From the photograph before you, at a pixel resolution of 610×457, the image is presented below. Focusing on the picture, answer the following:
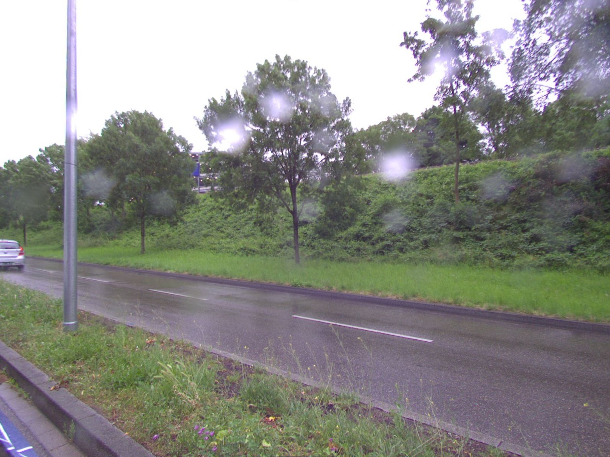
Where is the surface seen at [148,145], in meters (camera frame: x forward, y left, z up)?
(26.58, 11.07, 5.69)

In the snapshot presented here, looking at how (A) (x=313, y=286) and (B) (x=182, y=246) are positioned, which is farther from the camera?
(B) (x=182, y=246)

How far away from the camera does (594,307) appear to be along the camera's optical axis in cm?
806

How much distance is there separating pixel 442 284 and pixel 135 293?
8.73 metres

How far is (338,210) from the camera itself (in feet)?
48.5

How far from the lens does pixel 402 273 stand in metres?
13.6

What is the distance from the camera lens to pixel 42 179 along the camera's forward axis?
32637 millimetres

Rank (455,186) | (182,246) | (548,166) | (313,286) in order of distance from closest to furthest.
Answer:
(313,286), (548,166), (455,186), (182,246)

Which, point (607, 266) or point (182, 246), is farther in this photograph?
point (182, 246)

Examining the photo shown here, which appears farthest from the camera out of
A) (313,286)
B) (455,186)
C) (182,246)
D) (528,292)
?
(182,246)

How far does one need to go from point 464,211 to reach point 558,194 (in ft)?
13.6

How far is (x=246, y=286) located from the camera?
13.3 metres

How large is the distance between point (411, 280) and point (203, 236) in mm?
22075

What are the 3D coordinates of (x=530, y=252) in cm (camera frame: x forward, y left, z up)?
(1504, -878, -91)

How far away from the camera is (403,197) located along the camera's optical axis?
23460mm

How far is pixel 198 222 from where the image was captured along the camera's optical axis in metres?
34.1

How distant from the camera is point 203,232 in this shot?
3234 cm

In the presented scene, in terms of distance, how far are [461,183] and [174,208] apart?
58.3 feet

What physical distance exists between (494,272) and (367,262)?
5551mm

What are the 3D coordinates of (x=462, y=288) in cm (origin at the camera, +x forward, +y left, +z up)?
(1030, -420, -156)

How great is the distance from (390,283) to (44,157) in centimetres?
3753

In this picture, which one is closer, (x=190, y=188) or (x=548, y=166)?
(x=548, y=166)

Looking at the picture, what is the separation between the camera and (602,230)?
14488 millimetres
